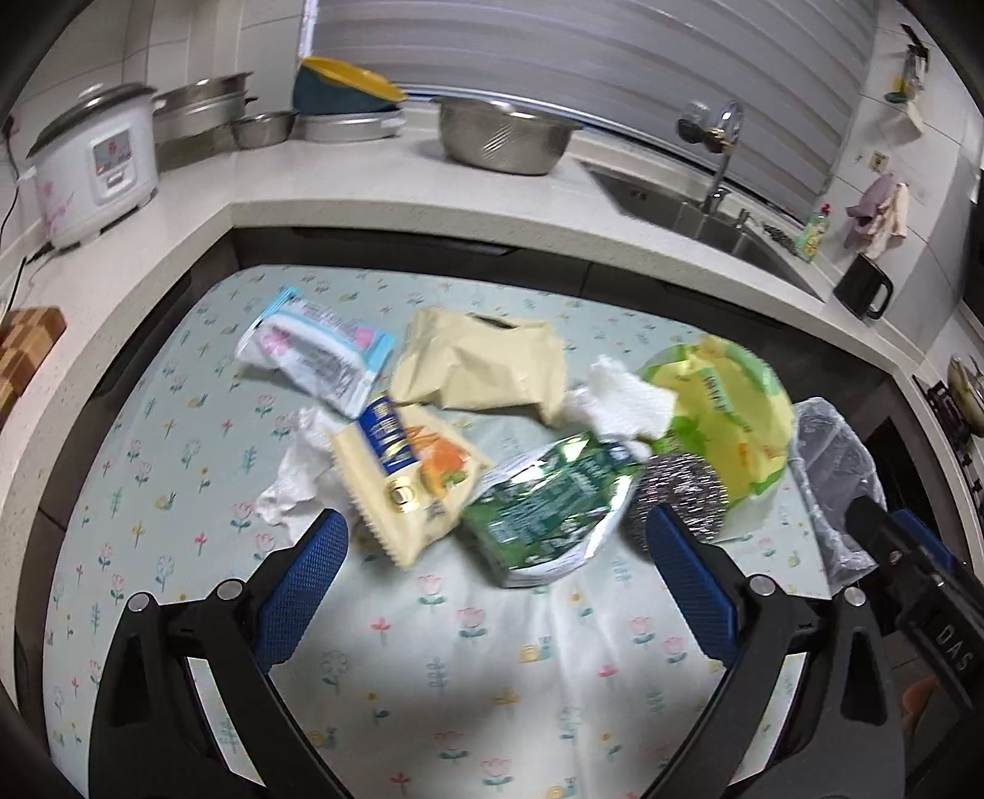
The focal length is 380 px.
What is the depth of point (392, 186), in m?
0.429
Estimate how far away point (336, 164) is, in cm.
48.6
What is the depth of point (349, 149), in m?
0.561
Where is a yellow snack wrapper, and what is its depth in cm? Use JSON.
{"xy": [411, 472], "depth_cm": 17.0}
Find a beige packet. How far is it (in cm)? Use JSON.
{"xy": [466, 362], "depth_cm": 28.7}
